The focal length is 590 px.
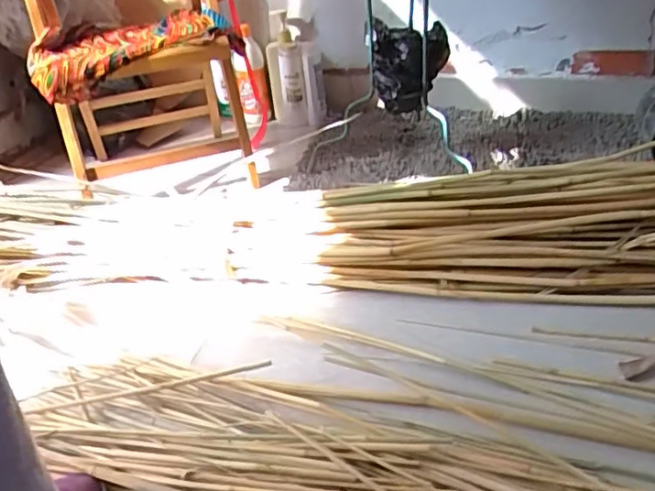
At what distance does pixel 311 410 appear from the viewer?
25.93 inches

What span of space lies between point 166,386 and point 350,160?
23.73 inches

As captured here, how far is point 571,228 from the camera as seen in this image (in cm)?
76.7

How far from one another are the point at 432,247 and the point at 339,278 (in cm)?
13.9

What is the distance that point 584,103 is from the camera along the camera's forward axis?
1254 mm

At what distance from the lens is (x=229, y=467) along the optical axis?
1.956ft

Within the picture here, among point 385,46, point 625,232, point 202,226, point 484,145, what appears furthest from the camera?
point 484,145

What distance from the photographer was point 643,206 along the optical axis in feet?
2.46

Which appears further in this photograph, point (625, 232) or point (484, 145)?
point (484, 145)

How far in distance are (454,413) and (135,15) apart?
107.1cm

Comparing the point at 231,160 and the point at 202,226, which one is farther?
the point at 231,160

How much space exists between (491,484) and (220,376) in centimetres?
31.3

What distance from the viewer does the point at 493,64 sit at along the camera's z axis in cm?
128.2

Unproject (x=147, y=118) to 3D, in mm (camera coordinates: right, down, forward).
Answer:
(-382, -270, 1259)

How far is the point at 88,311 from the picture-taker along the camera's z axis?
2.857 feet

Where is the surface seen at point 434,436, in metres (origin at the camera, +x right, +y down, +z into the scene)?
(0.112, 0.199, 0.617)

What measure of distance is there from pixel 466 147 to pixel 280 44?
0.49 metres

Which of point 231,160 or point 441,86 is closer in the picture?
point 231,160

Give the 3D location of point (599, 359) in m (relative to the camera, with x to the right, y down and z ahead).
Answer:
(0.320, 0.134, 0.695)

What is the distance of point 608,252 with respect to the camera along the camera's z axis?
0.76 meters

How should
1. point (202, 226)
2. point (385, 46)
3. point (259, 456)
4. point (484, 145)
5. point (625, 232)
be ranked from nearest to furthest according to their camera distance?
point (259, 456) → point (625, 232) → point (202, 226) → point (385, 46) → point (484, 145)

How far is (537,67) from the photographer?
49.53 inches

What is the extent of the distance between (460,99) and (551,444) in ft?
2.84
